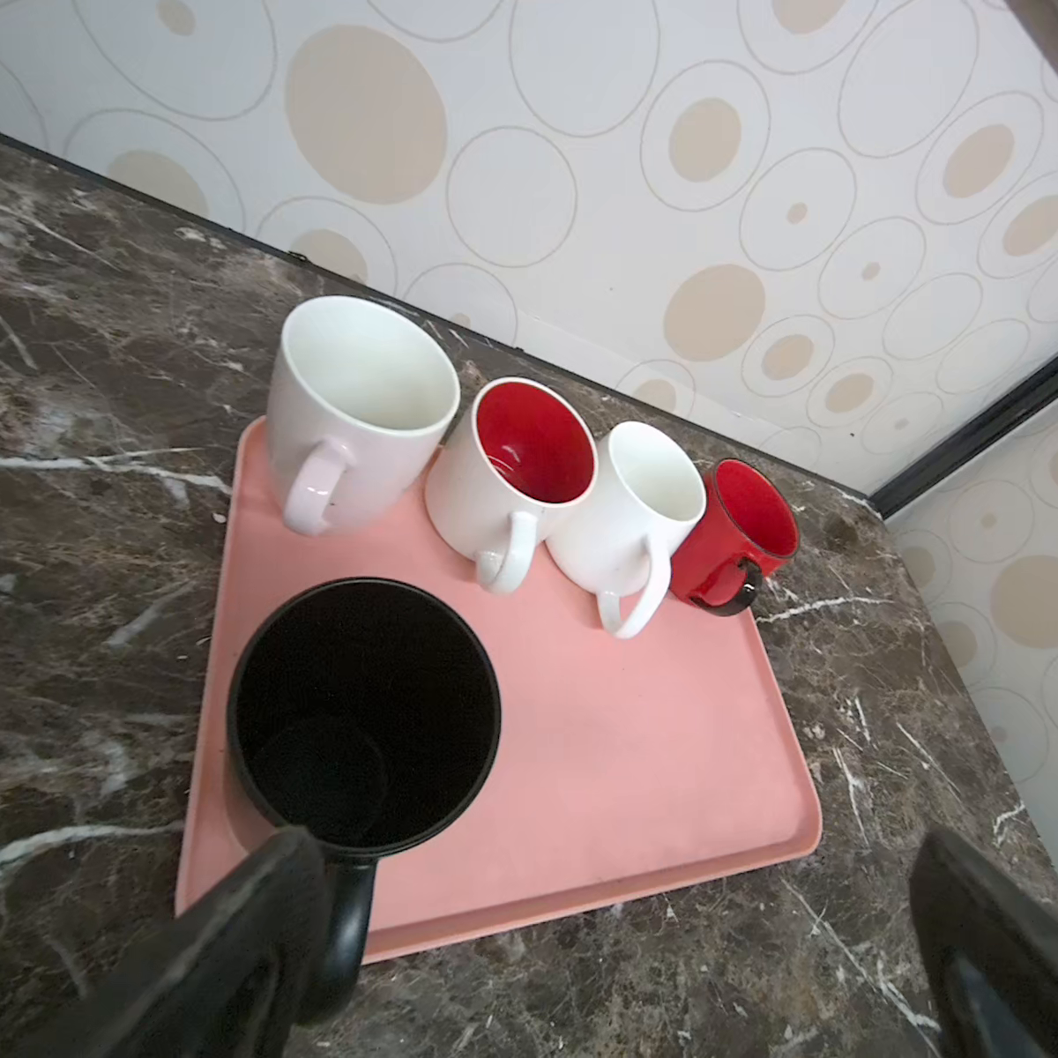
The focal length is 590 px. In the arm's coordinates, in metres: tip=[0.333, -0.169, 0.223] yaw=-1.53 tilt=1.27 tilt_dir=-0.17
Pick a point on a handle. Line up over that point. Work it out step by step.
Handle: at (335, 972)
Where the gripper would land: (357, 986)
Gap right in the picture ≈ -0.008 m
Gap up in the picture ≈ 0.002 m
Picture right, in the arm's axes = (cos(yaw), sin(yaw)) = (cos(-1.53), sin(-1.53)) = (0.041, -0.999)
Picture up, in the arm's axes = (-sin(yaw), cos(yaw)) = (0.999, 0.041)
Move = gap right · picture right + gap up · picture up = -0.008 · (0.041, -0.999) + 0.002 · (0.999, 0.041) = (0.002, 0.008) m
Target = tip + move = (0.333, -0.169) + (0.002, 0.008) = (0.335, -0.161) m
Length of the move = √(0.002² + 0.008²) = 0.008 m
Lined up already (within 0.02 m)? 0.008 < 0.02, so yes
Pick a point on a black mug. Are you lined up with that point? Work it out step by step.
Black mug: at (365, 707)
Where the gripper would land: (357, 986)
Gap right in the picture ≈ -0.009 m
Gap up in the picture ≈ 0.102 m
Picture right, in the arm's axes = (cos(yaw), sin(yaw)) = (cos(-1.53), sin(-1.53)) = (0.041, -0.999)
Picture up, in the arm's axes = (-sin(yaw), cos(yaw)) = (0.999, 0.041)
Move = gap right · picture right + gap up · picture up = -0.009 · (0.041, -0.999) + 0.102 · (0.999, 0.041) = (0.102, 0.013) m
Target = tip + move = (0.333, -0.169) + (0.102, 0.013) = (0.435, -0.156) m
Length of the move = √(0.102² + 0.013²) = 0.103 m
Lined up (within 0.02 m)? 0.103 ≥ 0.02, so no
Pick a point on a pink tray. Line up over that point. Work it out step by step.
Pink tray: at (647, 791)
Where the gripper would land: (357, 986)
Gap right in the picture ≈ 0.168 m
Gap up in the picture ≈ 0.108 m
Picture right, in the arm's axes = (cos(yaw), sin(yaw)) = (cos(-1.53), sin(-1.53)) = (0.041, -0.999)
Picture up, in the arm's axes = (-sin(yaw), cos(yaw)) = (0.999, 0.041)
Move = gap right · picture right + gap up · picture up = 0.168 · (0.041, -0.999) + 0.108 · (0.999, 0.041) = (0.115, -0.163) m
Target = tip + move = (0.333, -0.169) + (0.115, -0.163) = (0.448, -0.332) m
Length of the move = √(0.115² + (-0.163)²) = 0.199 m
Lined up already (within 0.02 m)? 0.199 ≥ 0.02, so no
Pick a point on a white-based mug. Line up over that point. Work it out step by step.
White-based mug: at (365, 394)
Where the gripper would land: (357, 986)
Gap right in the picture ≈ -0.059 m
Gap up in the picture ≈ 0.242 m
Picture right, in the arm's axes = (cos(yaw), sin(yaw)) = (cos(-1.53), sin(-1.53)) = (0.041, -0.999)
Picture up, in the arm's axes = (-sin(yaw), cos(yaw)) = (0.999, 0.041)
Move = gap right · picture right + gap up · picture up = -0.059 · (0.041, -0.999) + 0.242 · (0.999, 0.041) = (0.239, 0.069) m
Target = tip + move = (0.333, -0.169) + (0.239, 0.069) = (0.572, -0.100) m
Length of the move = √(0.239² + 0.069²) = 0.249 m
Lined up already (within 0.02 m)? 0.249 ≥ 0.02, so no
